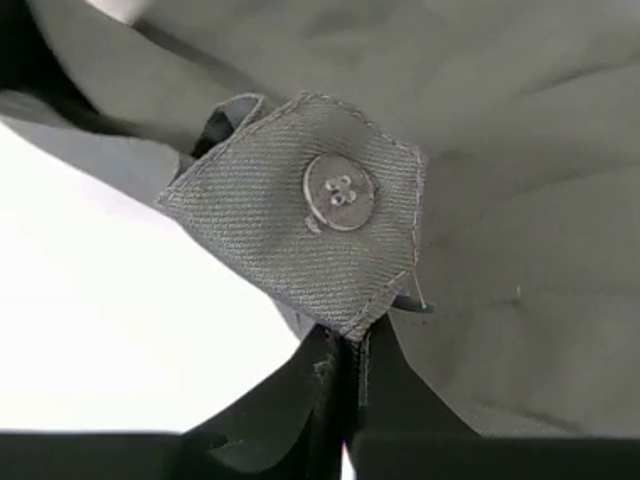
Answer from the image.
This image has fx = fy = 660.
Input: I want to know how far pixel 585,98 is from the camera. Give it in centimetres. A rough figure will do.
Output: approximately 32 centimetres
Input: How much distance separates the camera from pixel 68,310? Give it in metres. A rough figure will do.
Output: approximately 0.48 metres
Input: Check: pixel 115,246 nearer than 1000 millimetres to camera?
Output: yep
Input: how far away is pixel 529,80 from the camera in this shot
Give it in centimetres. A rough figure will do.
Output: approximately 33 centimetres
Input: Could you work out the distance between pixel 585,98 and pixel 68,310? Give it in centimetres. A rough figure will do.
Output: approximately 37 centimetres
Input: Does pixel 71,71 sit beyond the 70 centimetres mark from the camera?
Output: nope
